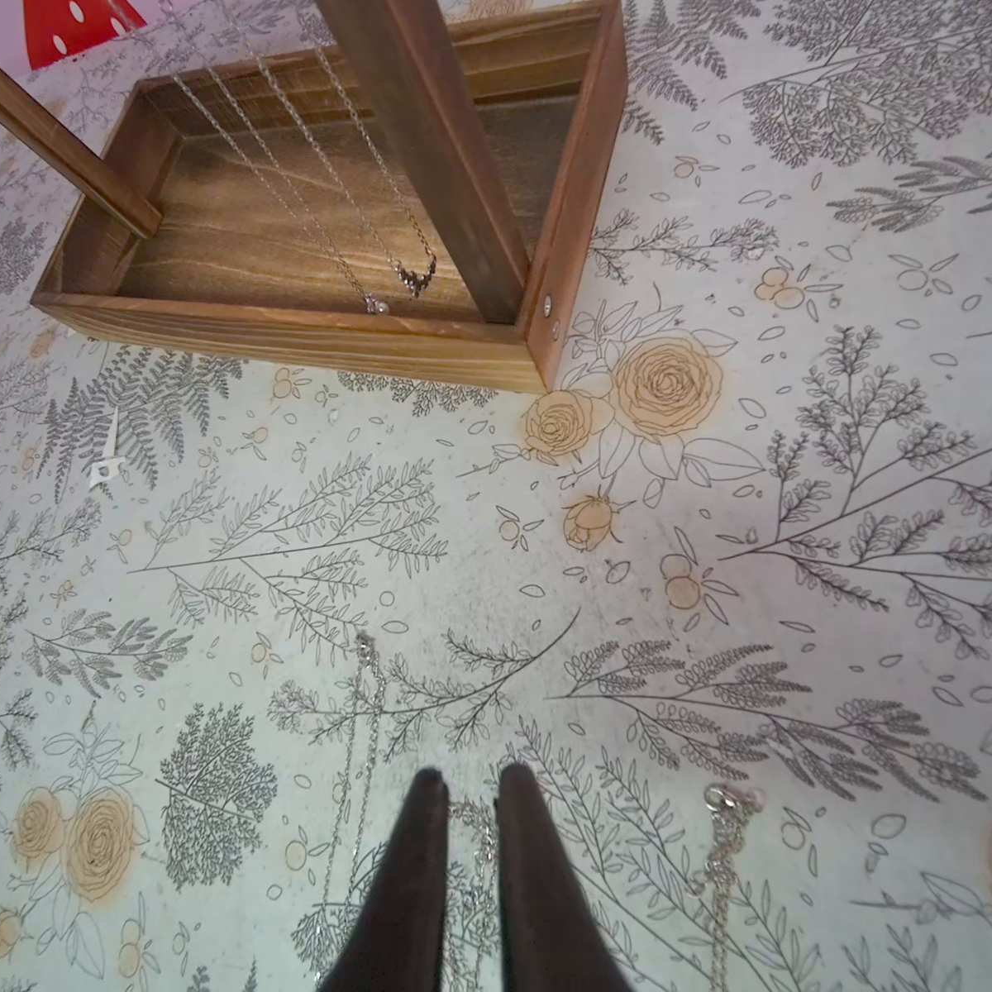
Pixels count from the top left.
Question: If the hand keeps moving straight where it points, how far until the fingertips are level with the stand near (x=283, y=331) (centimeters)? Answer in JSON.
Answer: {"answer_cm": 17.0}

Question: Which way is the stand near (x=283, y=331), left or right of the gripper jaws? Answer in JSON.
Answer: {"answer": "left"}

